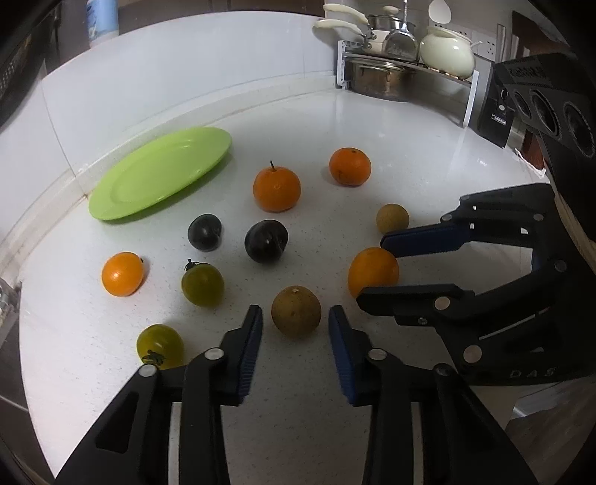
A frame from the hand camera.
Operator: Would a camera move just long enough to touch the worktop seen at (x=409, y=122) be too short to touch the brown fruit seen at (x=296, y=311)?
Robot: no
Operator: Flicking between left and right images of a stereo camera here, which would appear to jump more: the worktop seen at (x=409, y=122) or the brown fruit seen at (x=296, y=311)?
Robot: the brown fruit
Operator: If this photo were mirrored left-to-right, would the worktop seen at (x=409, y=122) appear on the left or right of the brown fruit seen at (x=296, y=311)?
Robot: left
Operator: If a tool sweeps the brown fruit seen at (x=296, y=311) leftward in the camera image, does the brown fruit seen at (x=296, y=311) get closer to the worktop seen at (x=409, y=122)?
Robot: no
